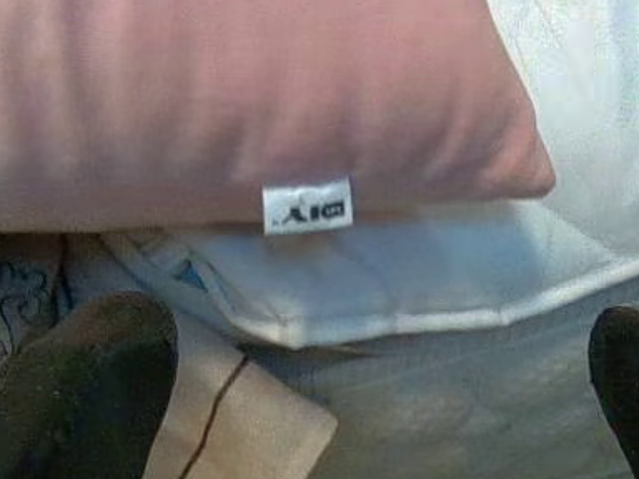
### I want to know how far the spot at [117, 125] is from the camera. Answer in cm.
Estimated at 18.8 centimetres.

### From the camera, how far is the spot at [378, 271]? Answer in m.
That's 0.280 metres.

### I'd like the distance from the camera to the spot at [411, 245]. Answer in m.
The spot at [411, 245] sits about 0.280 metres away.

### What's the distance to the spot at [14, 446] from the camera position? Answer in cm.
Around 6.2 centimetres.

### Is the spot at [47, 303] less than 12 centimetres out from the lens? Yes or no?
no

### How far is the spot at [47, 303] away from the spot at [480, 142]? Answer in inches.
roughly 7.3 inches

